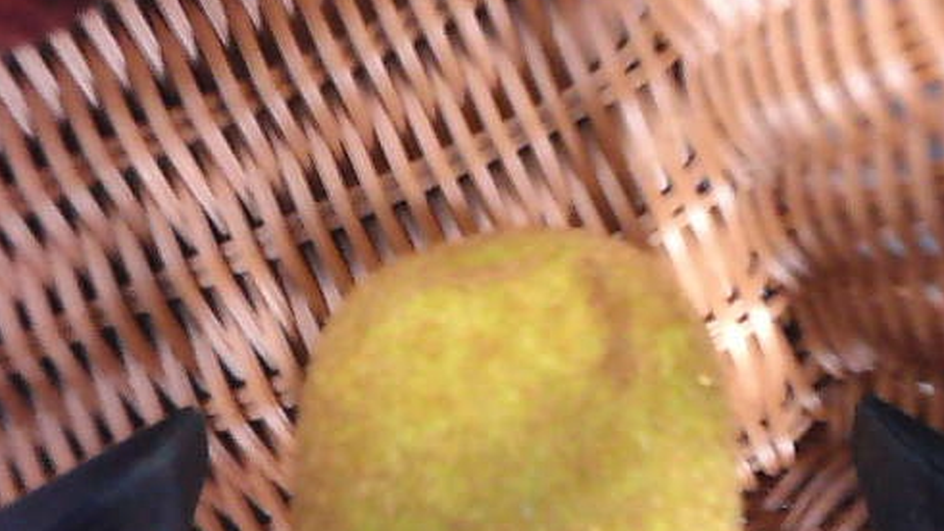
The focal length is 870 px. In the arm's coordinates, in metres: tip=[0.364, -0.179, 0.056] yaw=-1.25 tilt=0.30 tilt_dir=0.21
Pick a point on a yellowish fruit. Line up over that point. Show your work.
Yellowish fruit: at (516, 470)
Going straight down, the gripper lands at: (540, 426)
Gap right in the image: about -0.004 m
Gap up in the image: about 0.003 m
Image right, in the arm's axes = (cos(yaw), sin(yaw)) = (cos(-1.25), sin(-1.25)) = (0.315, -0.949)
Image up, in the arm's axes = (-sin(yaw), cos(yaw)) = (0.949, 0.315)
Move = gap right * image right + gap up * image up = -0.004 * (0.315, -0.949) + 0.003 * (0.949, 0.315) = (0.002, 0.005) m
New position = tip + move = (0.364, -0.179) + (0.002, 0.005) = (0.366, -0.174) m
Length of the move = sqrt(0.002^2 + 0.005^2) = 0.005 m
Lined up before the move (within 0.02 m)? 0.005 < 0.02, so yes
